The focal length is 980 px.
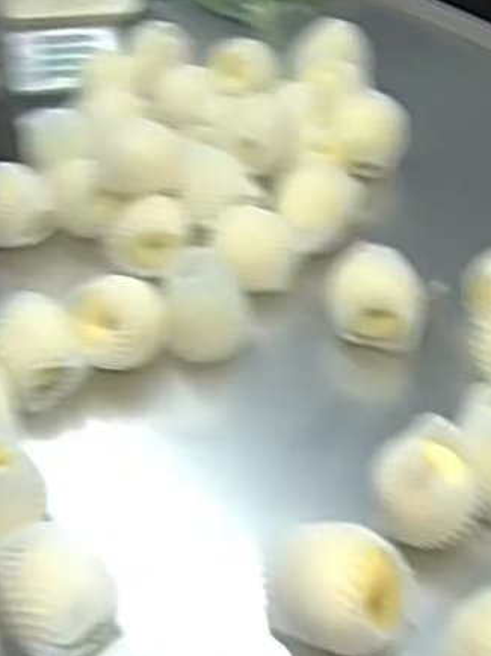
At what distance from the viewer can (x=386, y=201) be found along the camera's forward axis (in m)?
1.126

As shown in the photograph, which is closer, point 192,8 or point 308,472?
point 308,472

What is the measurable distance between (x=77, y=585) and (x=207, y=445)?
22.1 cm

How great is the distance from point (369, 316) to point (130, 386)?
0.234 metres

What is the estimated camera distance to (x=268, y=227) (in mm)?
1006

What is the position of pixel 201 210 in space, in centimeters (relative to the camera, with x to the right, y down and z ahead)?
(-4.5, -11.9, 98.7)

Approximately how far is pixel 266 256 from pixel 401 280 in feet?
0.445

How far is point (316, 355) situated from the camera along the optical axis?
0.948 m

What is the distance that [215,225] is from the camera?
0.984m

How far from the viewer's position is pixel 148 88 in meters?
1.171

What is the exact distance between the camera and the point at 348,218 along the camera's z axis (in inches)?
40.50

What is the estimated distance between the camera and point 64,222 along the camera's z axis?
1.043 metres

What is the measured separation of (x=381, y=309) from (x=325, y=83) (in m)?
0.333

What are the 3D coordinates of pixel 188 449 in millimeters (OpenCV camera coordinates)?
(-53, 110, 922)

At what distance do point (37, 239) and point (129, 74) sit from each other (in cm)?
27.3

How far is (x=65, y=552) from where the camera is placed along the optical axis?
2.441ft

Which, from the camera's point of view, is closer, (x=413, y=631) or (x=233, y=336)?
(x=413, y=631)

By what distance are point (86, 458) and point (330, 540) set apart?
0.264 meters

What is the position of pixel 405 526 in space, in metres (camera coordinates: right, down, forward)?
(0.124, 0.151, 0.778)

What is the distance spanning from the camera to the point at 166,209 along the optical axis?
3.287 ft

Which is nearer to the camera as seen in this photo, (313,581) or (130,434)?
(313,581)

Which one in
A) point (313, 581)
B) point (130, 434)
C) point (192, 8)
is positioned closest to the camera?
point (313, 581)

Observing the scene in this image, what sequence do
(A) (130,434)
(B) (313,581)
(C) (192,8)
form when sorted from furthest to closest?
1. (C) (192,8)
2. (A) (130,434)
3. (B) (313,581)
